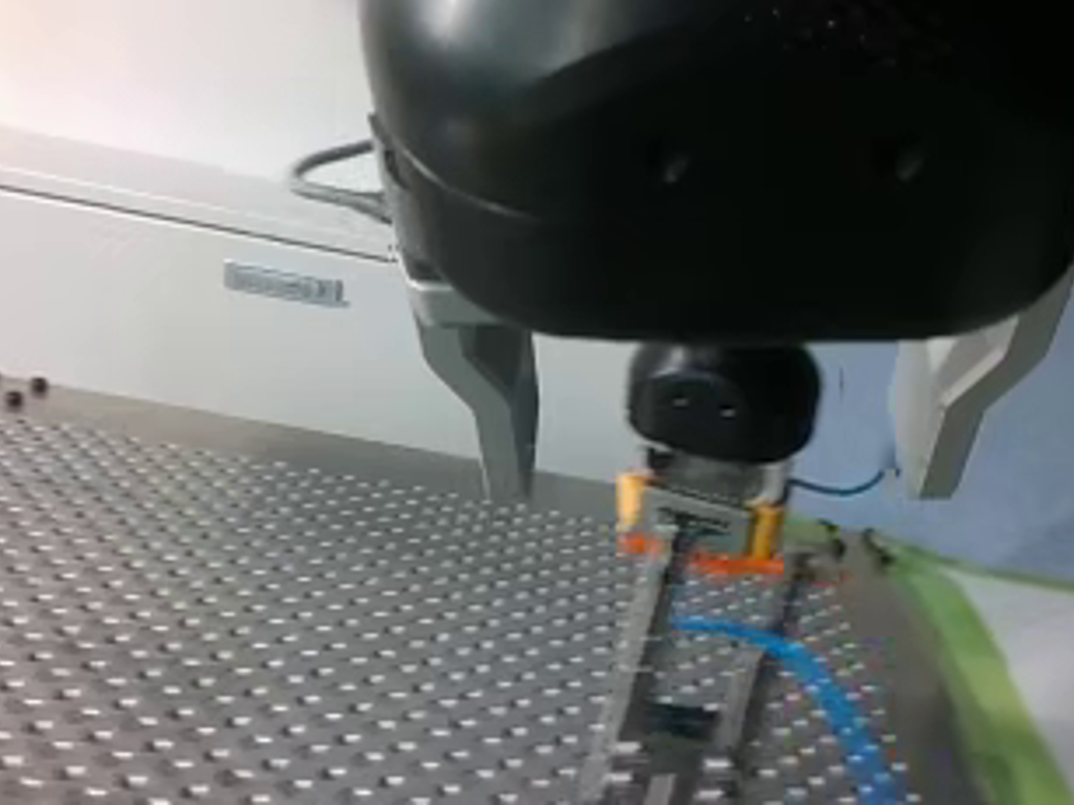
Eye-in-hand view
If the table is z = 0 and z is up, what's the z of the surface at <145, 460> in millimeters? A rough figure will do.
about 0mm
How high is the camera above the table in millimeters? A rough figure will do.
about 244mm
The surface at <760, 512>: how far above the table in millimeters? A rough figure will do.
about 103mm
